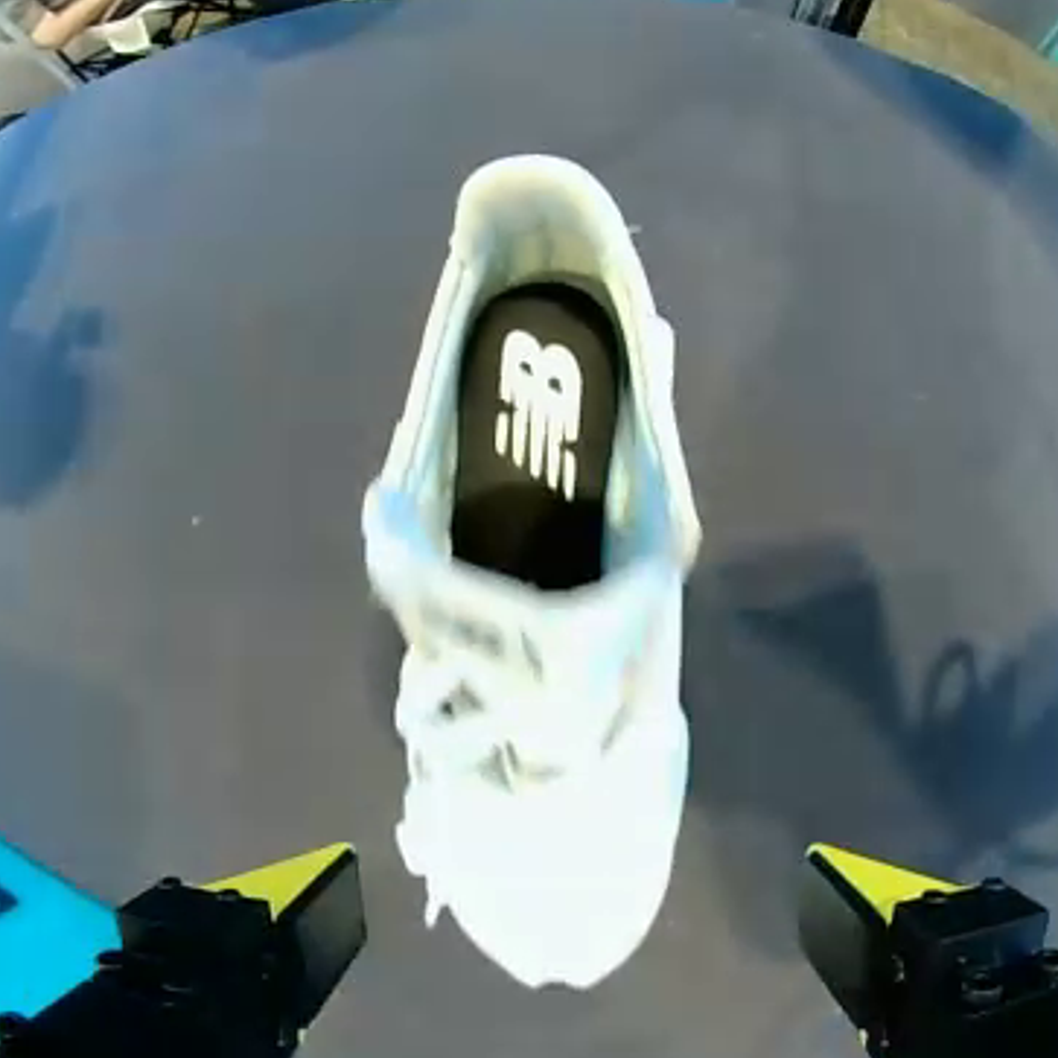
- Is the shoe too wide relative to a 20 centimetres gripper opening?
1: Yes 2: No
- 2
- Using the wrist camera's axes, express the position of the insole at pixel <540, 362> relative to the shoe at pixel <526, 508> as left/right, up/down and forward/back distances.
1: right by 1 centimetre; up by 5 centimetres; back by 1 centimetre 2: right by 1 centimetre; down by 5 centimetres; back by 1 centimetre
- 1
